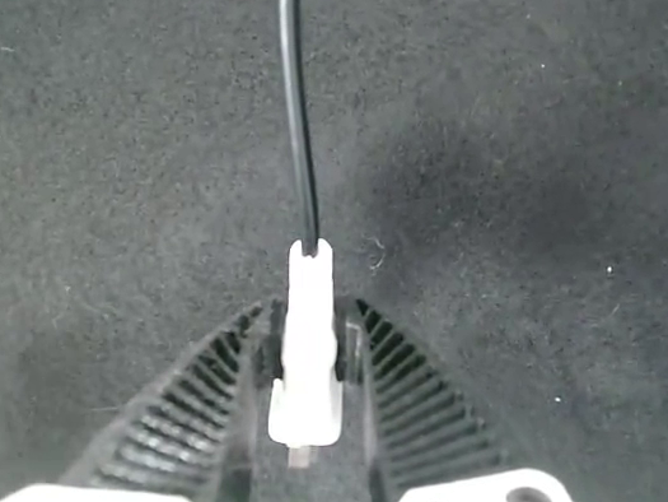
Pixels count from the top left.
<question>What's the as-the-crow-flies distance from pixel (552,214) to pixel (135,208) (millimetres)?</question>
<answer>around 123 mm</answer>
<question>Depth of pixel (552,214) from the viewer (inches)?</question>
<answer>around 5.9 in</answer>
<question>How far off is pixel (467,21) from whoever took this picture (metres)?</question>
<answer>around 0.153 m</answer>
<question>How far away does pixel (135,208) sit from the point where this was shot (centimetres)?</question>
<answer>around 18.1 cm</answer>
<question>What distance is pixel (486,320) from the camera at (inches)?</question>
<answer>around 6.2 in</answer>
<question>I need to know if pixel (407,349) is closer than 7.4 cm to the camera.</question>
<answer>nope</answer>
